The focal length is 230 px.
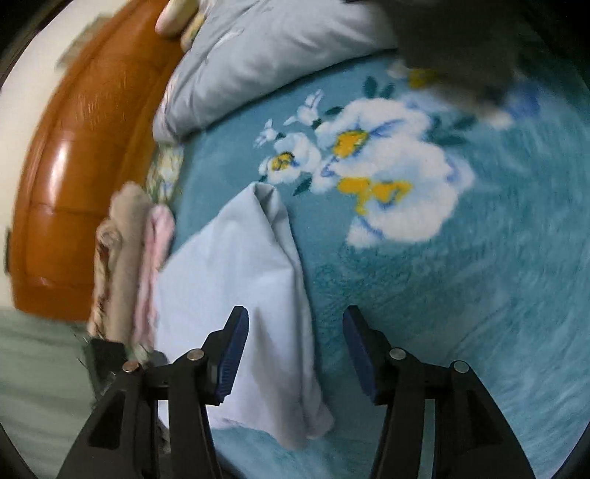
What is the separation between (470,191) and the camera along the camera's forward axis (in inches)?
3.08

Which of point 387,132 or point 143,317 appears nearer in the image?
point 387,132

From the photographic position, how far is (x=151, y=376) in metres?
0.066

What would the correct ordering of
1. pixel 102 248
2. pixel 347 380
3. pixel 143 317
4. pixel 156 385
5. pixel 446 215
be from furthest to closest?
pixel 143 317, pixel 102 248, pixel 347 380, pixel 446 215, pixel 156 385

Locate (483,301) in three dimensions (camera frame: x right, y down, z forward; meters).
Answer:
(0.081, 0.021, 0.070)

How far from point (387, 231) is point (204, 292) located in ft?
0.505

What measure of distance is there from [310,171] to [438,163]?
0.087 metres

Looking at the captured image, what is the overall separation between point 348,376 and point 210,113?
33.0cm

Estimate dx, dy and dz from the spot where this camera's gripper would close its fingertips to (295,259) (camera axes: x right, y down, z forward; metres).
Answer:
(0.000, -0.032, 0.014)

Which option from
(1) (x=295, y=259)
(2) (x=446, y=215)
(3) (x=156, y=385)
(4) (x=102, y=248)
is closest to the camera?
(3) (x=156, y=385)

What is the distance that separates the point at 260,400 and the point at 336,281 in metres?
0.092

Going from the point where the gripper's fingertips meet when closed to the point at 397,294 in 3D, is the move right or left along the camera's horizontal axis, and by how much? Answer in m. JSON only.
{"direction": "right", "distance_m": 0.049}

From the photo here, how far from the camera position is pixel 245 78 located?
0.179 m

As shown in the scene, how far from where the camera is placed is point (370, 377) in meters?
0.070

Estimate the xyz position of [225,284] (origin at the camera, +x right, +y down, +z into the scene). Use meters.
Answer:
(-0.052, 0.024, 0.166)

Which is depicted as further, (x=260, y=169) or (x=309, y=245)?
(x=260, y=169)

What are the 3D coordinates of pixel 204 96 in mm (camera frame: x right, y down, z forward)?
(-113, -200, 223)

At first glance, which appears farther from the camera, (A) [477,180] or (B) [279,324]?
(B) [279,324]

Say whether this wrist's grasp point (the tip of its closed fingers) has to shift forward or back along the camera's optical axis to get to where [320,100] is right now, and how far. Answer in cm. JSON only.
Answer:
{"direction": "forward", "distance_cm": 2.2}

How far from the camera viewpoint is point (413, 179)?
0.328 ft

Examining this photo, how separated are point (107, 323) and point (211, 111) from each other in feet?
1.358

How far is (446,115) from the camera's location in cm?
8.4

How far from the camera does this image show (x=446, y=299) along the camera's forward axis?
3.28 inches

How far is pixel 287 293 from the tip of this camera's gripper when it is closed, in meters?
0.014

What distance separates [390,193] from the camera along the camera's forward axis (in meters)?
0.109

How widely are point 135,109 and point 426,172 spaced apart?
1016 mm

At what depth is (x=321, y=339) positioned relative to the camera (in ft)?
0.420
